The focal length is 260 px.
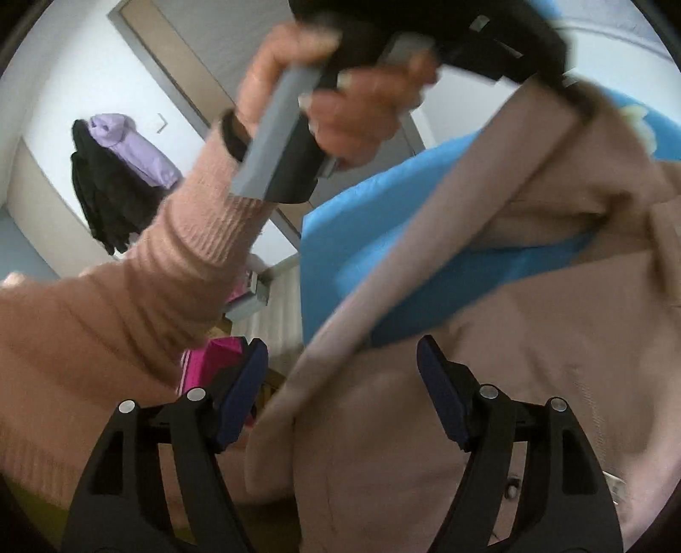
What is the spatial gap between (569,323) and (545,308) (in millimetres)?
21

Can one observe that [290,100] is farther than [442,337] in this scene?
No

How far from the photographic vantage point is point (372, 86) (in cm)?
9.9

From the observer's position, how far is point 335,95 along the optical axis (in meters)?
0.104

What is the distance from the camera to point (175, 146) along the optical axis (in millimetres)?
1037

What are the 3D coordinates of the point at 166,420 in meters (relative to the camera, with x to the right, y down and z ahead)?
(-0.055, 0.043, 0.060)

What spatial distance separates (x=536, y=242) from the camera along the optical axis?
159mm

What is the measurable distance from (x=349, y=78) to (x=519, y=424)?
0.155 m

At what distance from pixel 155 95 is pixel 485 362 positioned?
1.546m

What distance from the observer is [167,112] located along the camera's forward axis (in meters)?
0.895

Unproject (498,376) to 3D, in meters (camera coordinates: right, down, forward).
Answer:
(0.093, 0.058, 0.133)

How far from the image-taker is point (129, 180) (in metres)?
1.050

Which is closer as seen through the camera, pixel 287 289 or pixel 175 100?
pixel 175 100

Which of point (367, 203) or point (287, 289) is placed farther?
point (287, 289)

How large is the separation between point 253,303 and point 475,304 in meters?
1.776

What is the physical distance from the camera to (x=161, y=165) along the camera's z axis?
3.380 feet

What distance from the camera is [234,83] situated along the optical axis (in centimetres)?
102.1

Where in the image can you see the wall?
(58,119)
